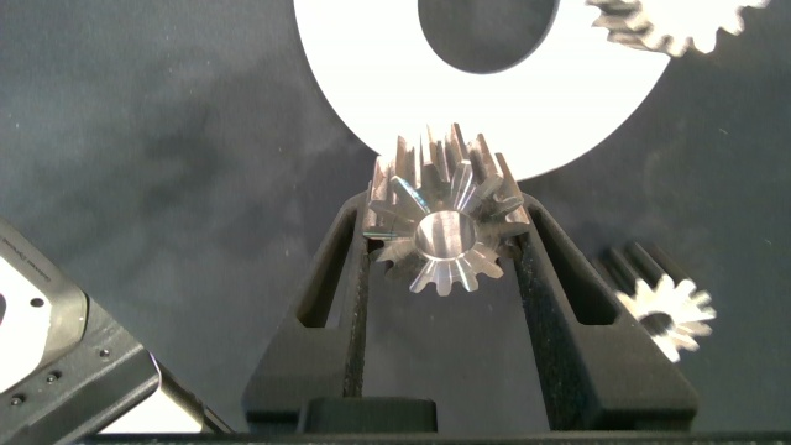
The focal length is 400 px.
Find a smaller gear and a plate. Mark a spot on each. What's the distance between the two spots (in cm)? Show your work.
Smaller gear: pixel (440, 225), depth ≈ 10.2 cm
Plate: pixel (370, 100), depth ≈ 15.6 cm
Difference across the image ≈ 5.3 cm
Depth difference = 15.6 - 10.2 = 5.4 cm
Total distance = √(difference across the image² + depth difference²) = √(5.3² + 5.4²) = 7.6 cm
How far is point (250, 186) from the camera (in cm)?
18.2
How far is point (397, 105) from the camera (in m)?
0.16
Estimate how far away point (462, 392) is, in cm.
23.4
